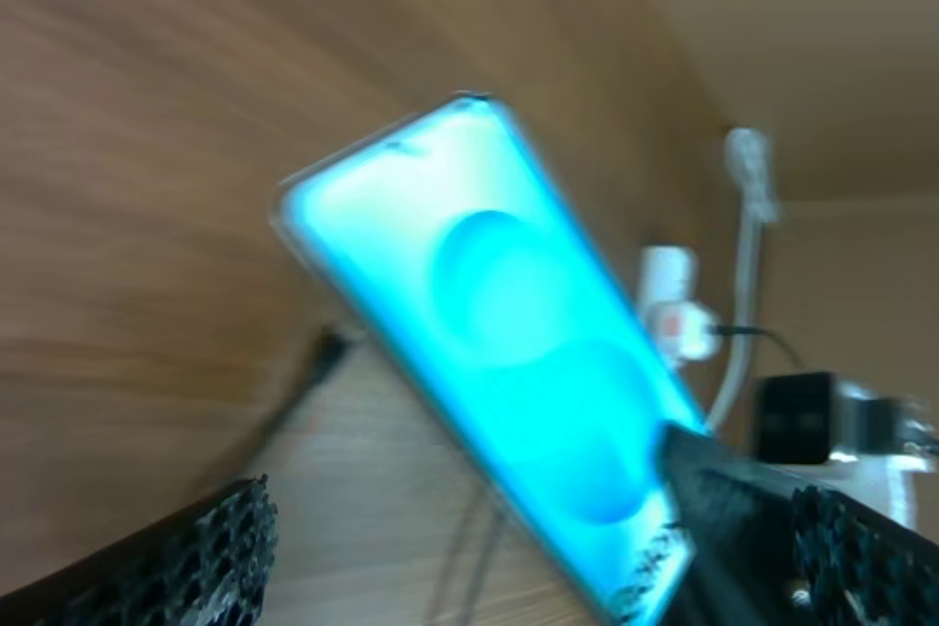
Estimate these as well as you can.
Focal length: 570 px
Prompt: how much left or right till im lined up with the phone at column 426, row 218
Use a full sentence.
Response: I need to move sideways to line up with the phone at column 426, row 218, and the move is 2.8 centimeters left.

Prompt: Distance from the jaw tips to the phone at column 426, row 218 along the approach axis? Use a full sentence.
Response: The forward distance from the fingertips along the gripper's axis to the phone at column 426, row 218 is 6.1 centimeters.

